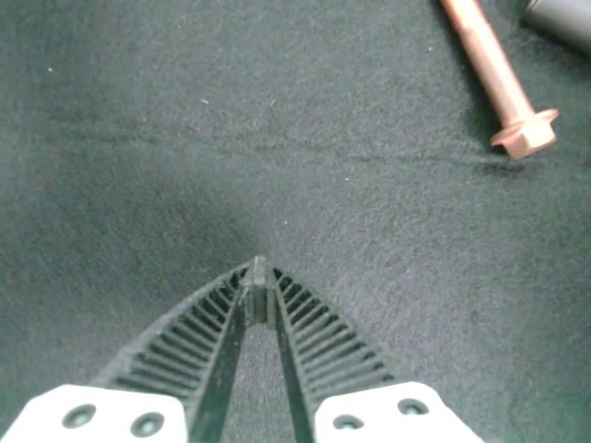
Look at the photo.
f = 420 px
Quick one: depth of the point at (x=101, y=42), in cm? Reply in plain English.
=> The range from the camera to the point at (x=101, y=42) is 16.3 centimeters.
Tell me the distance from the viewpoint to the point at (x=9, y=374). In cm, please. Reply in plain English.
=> The point at (x=9, y=374) sits 15.4 centimeters from the camera.
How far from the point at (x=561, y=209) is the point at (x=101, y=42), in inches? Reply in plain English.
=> In the real scene, the point at (x=101, y=42) and the point at (x=561, y=209) are separated by 7.1 inches, point to point.
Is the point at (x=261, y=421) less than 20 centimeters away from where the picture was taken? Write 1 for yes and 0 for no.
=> 1
